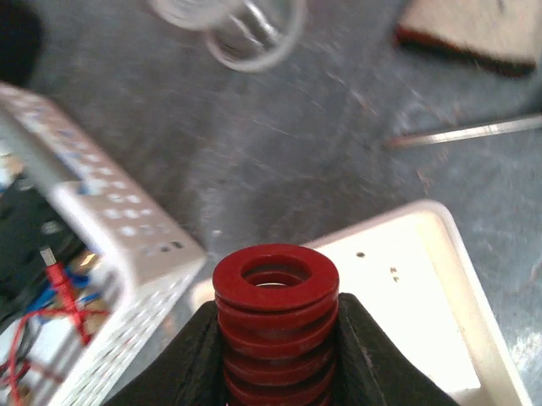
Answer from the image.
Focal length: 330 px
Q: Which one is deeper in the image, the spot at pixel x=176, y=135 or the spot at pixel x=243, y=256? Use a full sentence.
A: In terms of distance to the camera, between the spot at pixel x=243, y=256 and the spot at pixel x=176, y=135 the larger belongs to the spot at pixel x=176, y=135.
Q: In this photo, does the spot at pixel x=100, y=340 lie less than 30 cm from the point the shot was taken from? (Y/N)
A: Y
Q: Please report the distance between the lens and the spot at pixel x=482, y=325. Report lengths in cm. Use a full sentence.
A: The spot at pixel x=482, y=325 is at a depth of 16.8 cm.
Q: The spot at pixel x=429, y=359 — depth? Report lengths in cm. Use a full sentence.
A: The spot at pixel x=429, y=359 is at a depth of 17.6 cm.
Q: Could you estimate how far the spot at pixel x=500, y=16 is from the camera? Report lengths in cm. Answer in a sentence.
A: The distance between the camera and the spot at pixel x=500, y=16 comes out to 15.1 cm.
